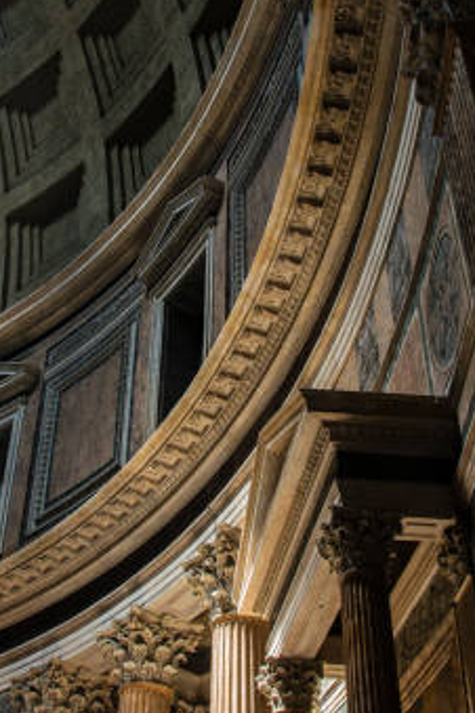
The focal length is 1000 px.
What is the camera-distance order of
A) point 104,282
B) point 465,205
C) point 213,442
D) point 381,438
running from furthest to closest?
1. point 104,282
2. point 213,442
3. point 381,438
4. point 465,205

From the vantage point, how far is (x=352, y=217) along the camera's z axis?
8.97 meters

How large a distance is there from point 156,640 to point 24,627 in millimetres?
2662

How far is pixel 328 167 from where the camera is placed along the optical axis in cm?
871

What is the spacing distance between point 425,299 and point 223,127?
7085 mm

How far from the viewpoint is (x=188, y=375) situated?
13394 mm

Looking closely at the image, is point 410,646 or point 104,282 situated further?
point 104,282

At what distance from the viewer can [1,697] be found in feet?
42.3

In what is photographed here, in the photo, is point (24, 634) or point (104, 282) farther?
point (104, 282)

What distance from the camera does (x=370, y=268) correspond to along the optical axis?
8.53 meters

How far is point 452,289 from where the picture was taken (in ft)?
21.5

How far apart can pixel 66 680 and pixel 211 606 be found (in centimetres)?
314

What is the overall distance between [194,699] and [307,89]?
7.11m

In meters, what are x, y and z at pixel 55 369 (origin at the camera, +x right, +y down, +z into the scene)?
(-2.83, 0.19, 15.64)

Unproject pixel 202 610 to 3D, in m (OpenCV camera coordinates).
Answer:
(-0.38, 2.81, 11.23)

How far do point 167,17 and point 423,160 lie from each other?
33.8 ft

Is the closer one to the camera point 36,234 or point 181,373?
point 181,373

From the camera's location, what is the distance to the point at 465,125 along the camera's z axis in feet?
16.4

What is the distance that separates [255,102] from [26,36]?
28.2 feet

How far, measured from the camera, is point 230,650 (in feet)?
27.6

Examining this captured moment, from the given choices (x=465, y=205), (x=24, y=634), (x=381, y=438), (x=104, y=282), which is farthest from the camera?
(x=104, y=282)

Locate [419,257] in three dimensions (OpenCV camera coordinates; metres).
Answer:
(1.31, -0.72, 7.21)

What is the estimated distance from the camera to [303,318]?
32.1ft
